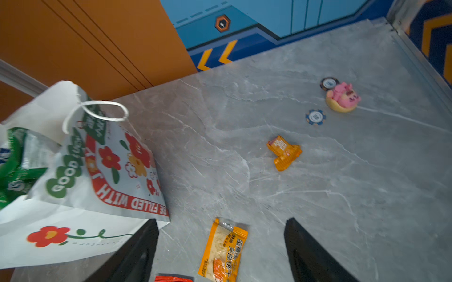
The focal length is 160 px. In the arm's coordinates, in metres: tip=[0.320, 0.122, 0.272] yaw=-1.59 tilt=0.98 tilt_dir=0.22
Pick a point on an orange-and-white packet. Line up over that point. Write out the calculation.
Orange-and-white packet: pixel (219, 267)
Spot straight below the gripper: (263, 222)
Offset right in the picture ≈ -0.088 m
Offset up in the picture ≈ -0.069 m
Picture right, in the arm's axes = (cos(yaw), sin(yaw)) = (cos(-1.59), sin(-1.59)) = (-0.019, -1.000)
Picture up, in the arm's axes = (-sin(yaw), cos(yaw)) = (1.000, -0.019)
Move = offset right * picture right + offset up * picture up = -0.088 * (-0.019, -1.000) + (-0.069) * (1.000, -0.019) = (-0.067, 0.089) m
Goal = tip + move = (0.320, 0.122) + (-0.067, 0.089) = (0.253, 0.211) m
Distance to move = sqrt((-0.067)^2 + 0.089^2) = 0.111 m
Already lined up (within 0.02 m)? 0.111 >= 0.02, so no
